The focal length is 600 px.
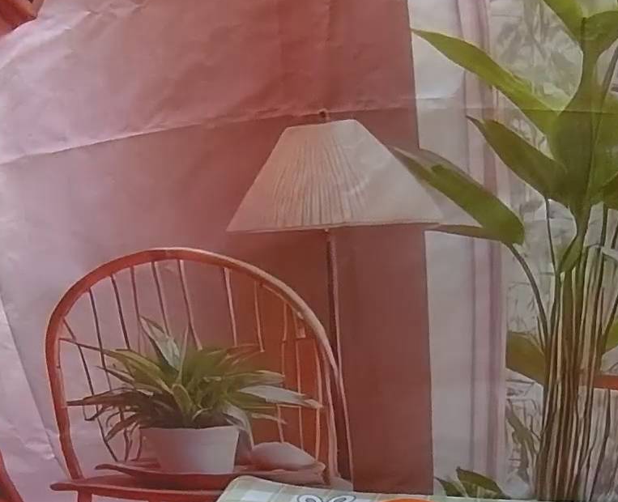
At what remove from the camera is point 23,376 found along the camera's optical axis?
2.594ft

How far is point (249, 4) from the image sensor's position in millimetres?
656

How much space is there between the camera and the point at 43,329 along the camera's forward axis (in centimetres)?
77.1

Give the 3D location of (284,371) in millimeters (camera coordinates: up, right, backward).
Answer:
(-150, -31, -752)

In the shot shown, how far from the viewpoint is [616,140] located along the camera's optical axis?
61.6cm

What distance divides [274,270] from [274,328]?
0.075 m

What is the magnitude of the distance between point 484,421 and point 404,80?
16.76 inches

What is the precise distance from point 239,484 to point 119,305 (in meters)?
0.292

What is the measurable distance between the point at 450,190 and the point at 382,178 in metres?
0.076

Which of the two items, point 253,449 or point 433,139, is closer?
point 433,139

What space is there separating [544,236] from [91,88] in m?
0.562

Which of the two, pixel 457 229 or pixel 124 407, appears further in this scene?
pixel 124 407

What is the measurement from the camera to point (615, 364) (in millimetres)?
662

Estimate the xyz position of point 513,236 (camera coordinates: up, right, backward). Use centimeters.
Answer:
(2.2, 22.8, -66.0)

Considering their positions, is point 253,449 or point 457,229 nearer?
point 457,229

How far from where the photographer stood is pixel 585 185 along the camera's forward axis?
633 mm

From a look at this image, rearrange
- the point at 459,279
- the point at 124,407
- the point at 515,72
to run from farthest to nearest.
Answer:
the point at 124,407 > the point at 459,279 > the point at 515,72

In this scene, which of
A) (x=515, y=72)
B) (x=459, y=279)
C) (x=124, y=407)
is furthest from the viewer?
(x=124, y=407)

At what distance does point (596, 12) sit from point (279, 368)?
57.7 cm

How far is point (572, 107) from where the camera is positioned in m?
0.621

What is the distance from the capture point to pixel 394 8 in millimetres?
634

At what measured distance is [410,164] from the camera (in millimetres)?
663

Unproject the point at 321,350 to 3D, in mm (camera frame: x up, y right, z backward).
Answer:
(-122, 16, -735)
